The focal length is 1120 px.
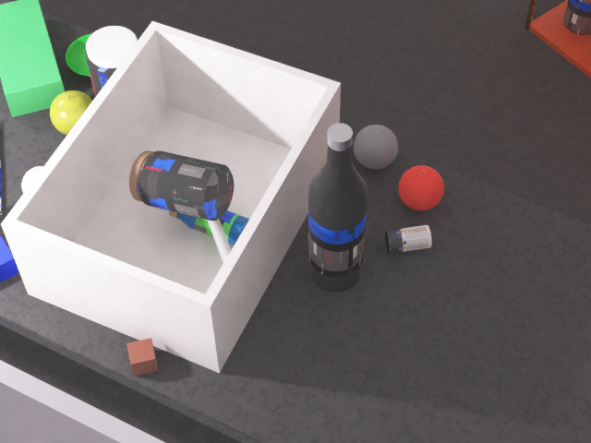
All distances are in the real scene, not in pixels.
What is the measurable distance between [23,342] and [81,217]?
692 mm

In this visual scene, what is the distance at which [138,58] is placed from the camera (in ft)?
5.273

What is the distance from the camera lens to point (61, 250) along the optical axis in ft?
4.630

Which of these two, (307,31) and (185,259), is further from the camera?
(307,31)

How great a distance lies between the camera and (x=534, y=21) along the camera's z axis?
269.8 cm

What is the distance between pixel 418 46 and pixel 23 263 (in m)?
1.433

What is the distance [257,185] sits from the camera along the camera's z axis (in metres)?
1.670

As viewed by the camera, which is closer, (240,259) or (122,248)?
(240,259)

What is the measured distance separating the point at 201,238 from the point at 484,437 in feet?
1.604

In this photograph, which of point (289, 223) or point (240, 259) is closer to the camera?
point (240, 259)

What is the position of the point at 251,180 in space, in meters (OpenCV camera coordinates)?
(-0.066, -0.062, 1.676)

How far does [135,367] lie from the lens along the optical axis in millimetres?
1473

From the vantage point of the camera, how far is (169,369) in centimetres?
149.5

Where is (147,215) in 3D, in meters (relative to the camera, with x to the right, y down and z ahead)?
(-0.217, -0.009, 1.640)

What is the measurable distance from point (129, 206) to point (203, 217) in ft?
0.562

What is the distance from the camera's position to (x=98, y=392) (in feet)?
7.051

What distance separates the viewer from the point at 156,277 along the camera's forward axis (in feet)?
4.523

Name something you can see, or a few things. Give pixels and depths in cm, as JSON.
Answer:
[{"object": "jar", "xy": [182, 185], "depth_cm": 151.5}, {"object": "bottle", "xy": [337, 216], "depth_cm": 141.5}]
